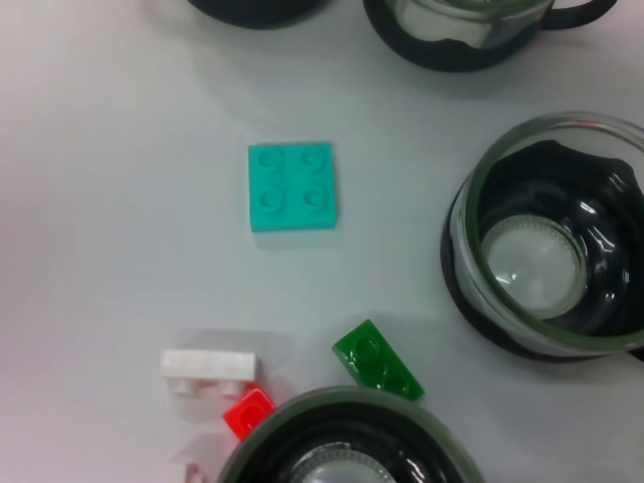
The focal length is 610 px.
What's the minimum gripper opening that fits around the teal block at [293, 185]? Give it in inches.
Around 1.3 in.
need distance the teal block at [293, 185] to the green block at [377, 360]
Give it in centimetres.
Around 7.1 cm.
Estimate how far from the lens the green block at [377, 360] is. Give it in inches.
Around 8.3 in.
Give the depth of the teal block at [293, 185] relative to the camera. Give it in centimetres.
Around 22.8 cm.
